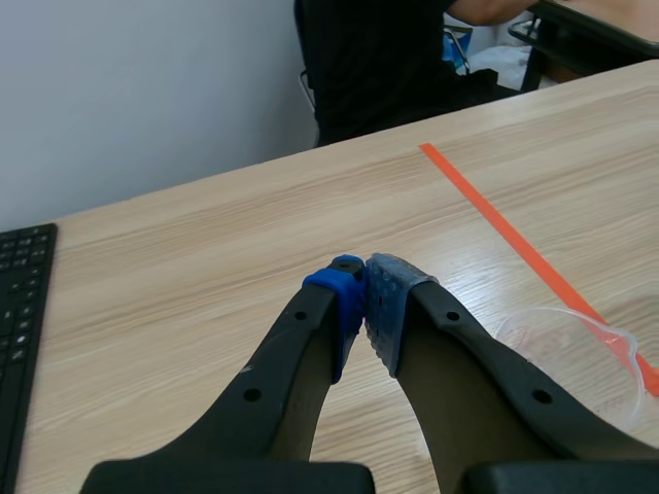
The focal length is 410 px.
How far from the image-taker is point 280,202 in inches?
21.12

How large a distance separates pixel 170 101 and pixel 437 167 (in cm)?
52.9

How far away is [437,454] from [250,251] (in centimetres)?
42.8

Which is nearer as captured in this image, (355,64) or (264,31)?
(355,64)

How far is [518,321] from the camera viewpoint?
0.39 m

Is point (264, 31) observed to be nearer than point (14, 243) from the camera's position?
No

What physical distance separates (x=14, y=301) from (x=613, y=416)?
591 mm

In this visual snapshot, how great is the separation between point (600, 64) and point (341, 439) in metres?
1.23

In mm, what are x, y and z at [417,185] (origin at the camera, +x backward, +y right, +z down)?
(-539, 112, -92)

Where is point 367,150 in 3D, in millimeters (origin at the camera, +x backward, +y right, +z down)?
(-602, 51, -155)

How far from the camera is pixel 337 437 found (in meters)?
0.33

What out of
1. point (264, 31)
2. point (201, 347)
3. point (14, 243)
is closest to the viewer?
point (201, 347)

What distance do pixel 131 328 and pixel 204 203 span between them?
19.9cm

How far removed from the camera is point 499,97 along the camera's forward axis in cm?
92.9

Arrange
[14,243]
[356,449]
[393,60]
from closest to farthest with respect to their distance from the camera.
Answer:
[356,449] → [14,243] → [393,60]

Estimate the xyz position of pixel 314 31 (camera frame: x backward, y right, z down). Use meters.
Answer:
(-0.867, -0.040, -0.483)

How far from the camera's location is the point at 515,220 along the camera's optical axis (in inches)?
18.94

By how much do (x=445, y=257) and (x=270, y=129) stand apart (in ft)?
2.54

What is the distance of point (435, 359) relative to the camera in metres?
0.07

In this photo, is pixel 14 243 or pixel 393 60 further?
pixel 393 60

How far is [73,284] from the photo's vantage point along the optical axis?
465 mm

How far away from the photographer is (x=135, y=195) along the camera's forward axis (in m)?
0.75

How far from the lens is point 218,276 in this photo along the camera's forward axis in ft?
1.50
